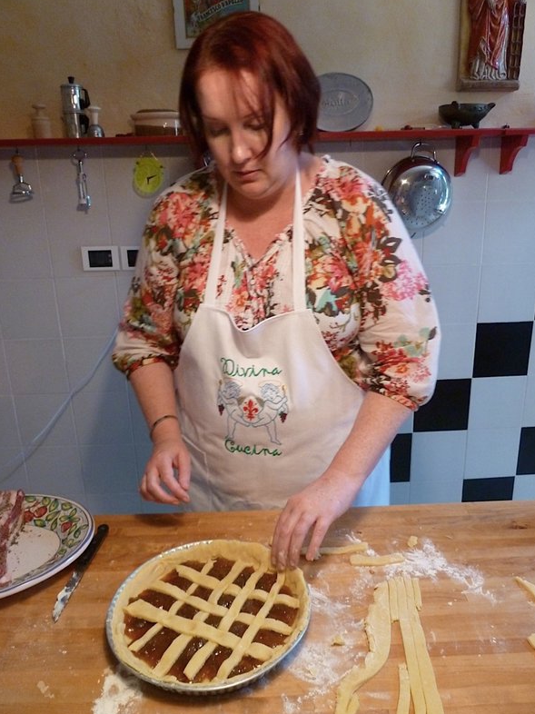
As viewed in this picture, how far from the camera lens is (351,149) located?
5.00ft

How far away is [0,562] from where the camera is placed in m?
0.84

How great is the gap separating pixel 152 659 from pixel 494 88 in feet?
5.15

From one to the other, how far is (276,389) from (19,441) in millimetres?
1170

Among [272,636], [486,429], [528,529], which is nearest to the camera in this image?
[272,636]

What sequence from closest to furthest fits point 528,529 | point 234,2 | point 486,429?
point 528,529 < point 234,2 < point 486,429

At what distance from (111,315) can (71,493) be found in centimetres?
64

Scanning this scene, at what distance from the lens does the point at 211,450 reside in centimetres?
103

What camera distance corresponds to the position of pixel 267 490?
1.02m

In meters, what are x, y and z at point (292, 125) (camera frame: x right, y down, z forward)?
(0.04, -0.36, 0.86)

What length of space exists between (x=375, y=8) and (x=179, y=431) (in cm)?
123

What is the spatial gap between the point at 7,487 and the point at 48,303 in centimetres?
64

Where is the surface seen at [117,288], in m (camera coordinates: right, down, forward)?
(-0.44, -0.20, 1.62)

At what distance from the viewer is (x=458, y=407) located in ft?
5.78

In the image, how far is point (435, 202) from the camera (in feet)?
4.92

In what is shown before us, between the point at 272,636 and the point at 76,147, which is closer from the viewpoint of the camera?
the point at 272,636

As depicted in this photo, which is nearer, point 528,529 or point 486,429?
point 528,529

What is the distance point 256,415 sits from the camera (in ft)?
3.17

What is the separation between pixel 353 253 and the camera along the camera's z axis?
2.99ft

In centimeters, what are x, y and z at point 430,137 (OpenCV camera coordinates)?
(43, -58, 146)

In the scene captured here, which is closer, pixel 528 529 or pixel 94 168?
pixel 528 529

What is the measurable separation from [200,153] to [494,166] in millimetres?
959

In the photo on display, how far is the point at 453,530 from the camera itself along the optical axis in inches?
34.9
